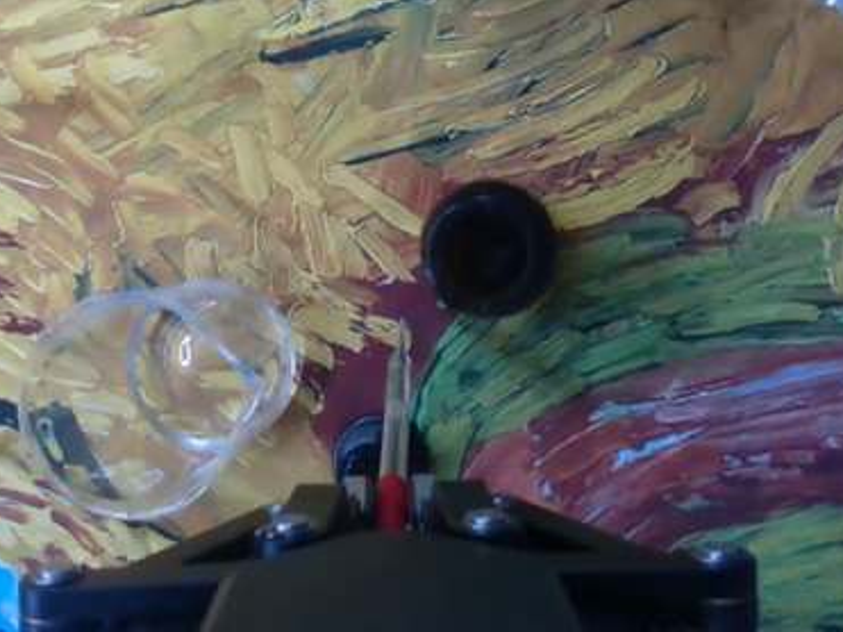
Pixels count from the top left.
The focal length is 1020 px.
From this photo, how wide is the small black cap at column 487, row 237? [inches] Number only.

1.9

